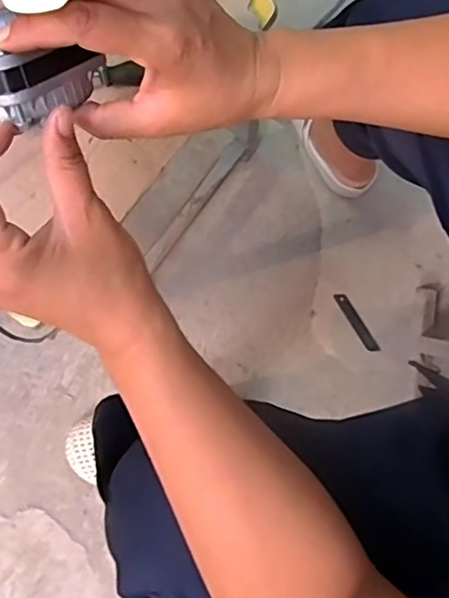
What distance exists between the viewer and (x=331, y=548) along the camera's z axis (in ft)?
1.13

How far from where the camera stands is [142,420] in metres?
0.33

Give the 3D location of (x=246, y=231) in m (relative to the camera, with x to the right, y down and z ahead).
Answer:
(0.034, -0.109, 0.877)

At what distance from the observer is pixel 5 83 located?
0.864ft

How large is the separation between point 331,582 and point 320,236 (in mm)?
600

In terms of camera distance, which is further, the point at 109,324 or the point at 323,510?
the point at 323,510

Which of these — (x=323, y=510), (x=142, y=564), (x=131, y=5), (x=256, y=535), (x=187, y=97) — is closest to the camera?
(x=131, y=5)

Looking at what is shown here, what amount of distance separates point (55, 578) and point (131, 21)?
832mm

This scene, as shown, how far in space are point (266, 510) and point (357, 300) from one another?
1.935 ft

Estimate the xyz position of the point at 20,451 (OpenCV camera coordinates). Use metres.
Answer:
(-0.297, 0.211, 0.894)

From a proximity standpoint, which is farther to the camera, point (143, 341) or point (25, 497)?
point (25, 497)

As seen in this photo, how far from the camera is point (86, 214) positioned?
289mm

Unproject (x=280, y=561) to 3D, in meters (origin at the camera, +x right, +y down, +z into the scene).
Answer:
(0.029, 0.131, 0.329)

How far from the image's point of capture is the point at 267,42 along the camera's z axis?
1.029 feet

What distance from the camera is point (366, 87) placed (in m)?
0.32

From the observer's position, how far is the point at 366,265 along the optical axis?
876 millimetres

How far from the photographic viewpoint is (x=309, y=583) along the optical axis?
1.081 feet

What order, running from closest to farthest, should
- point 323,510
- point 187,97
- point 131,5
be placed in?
point 131,5 < point 187,97 < point 323,510

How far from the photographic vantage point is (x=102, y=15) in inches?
9.69

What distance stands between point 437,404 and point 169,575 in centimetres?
24.8

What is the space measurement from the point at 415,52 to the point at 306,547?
0.920 feet

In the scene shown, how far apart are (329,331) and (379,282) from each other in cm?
10.6

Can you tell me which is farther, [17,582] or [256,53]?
[17,582]
